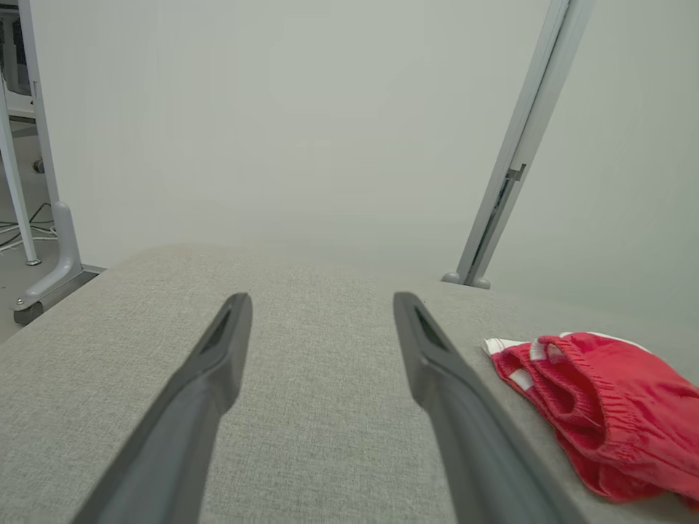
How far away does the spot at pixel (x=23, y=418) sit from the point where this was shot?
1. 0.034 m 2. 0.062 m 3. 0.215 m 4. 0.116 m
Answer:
3
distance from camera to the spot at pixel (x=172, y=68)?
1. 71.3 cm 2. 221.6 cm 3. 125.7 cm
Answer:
1
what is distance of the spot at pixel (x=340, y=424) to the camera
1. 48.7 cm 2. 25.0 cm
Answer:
2
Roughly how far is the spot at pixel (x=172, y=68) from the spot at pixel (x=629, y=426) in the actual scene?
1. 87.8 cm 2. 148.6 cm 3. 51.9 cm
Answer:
1
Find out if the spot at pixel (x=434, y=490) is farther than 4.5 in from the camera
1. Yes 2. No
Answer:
1
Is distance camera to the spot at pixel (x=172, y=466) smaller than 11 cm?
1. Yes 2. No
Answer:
1
